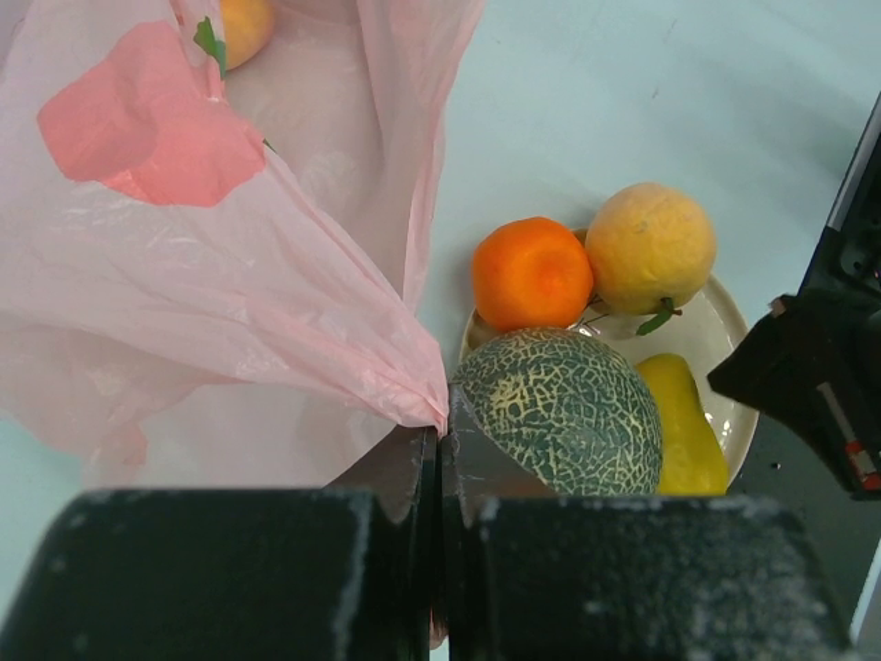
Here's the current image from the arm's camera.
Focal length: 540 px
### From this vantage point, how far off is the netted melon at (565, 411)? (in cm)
Around 23.8 cm

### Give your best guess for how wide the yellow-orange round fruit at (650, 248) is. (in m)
Around 0.071 m

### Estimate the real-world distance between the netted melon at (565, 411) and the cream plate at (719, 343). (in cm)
Around 20.1 cm

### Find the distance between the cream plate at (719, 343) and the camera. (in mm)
Around 379 mm

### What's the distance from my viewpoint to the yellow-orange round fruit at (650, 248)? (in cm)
Around 30.1 cm

